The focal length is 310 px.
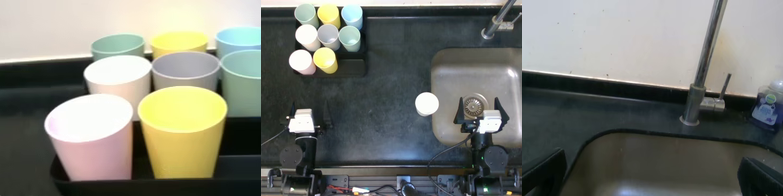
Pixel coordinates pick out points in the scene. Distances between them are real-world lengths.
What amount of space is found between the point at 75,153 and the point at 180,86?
13.1cm

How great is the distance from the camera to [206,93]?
1.049 ft

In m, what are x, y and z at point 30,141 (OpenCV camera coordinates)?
(-0.141, 0.061, 0.435)

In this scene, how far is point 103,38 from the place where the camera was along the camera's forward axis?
0.51 m

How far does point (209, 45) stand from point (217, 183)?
343 millimetres

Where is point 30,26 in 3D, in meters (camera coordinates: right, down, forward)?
(-0.181, -0.129, 0.576)

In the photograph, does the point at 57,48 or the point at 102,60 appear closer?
the point at 102,60

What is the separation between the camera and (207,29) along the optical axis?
55.7 centimetres

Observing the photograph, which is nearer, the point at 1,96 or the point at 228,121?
the point at 228,121

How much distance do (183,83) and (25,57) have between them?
36.6 centimetres

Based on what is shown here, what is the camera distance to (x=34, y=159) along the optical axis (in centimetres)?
39.7

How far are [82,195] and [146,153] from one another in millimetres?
101

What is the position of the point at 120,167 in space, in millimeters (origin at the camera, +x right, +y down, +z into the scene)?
(-10, 67, 293)

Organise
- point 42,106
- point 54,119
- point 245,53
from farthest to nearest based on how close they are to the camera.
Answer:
1. point 42,106
2. point 245,53
3. point 54,119

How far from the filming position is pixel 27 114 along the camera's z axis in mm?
505

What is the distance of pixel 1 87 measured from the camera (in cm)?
60.3

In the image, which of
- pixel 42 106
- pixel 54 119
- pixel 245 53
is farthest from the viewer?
pixel 42 106

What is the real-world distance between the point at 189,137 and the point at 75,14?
375 mm

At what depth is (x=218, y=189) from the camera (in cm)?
27.6

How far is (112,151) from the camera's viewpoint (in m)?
0.28

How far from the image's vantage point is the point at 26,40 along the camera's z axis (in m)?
0.59

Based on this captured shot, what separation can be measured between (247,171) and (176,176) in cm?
9.6
